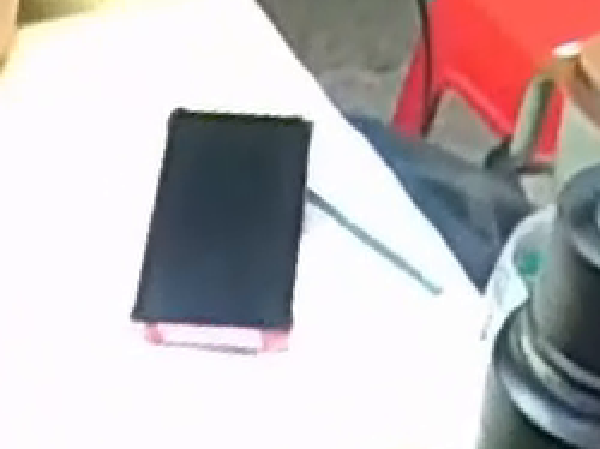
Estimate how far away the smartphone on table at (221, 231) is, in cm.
89.3
